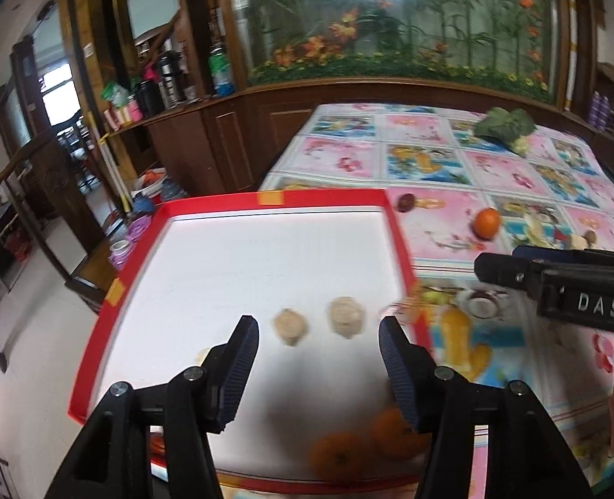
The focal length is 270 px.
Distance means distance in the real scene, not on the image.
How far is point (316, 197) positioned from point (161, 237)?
0.611ft

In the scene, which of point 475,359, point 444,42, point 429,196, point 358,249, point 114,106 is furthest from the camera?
point 114,106

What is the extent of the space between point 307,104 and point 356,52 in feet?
1.28

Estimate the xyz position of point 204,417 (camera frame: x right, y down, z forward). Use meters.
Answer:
(-0.029, 0.046, 0.060)

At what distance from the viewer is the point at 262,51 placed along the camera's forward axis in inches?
45.06

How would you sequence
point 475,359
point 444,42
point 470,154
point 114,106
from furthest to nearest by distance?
1. point 114,106
2. point 444,42
3. point 470,154
4. point 475,359

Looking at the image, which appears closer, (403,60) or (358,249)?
(358,249)

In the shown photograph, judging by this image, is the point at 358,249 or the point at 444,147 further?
the point at 444,147

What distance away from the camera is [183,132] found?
4.286 feet

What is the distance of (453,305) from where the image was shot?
0.20m

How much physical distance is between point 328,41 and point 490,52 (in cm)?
86.2

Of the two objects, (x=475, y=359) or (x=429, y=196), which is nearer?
(x=475, y=359)

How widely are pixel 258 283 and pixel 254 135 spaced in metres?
1.41

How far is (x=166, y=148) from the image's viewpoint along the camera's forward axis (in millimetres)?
1404

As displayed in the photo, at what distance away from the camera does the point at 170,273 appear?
0.25m

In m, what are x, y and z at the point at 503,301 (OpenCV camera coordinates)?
(0.176, 0.047, 0.191)

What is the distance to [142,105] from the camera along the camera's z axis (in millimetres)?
1200

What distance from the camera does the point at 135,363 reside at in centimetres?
17.7

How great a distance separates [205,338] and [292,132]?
137.5cm

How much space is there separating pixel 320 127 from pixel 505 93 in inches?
47.75

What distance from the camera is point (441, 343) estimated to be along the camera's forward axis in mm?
179

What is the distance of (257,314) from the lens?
0.21 m

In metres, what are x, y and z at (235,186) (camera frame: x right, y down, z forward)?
(-0.437, -0.383, 1.580)
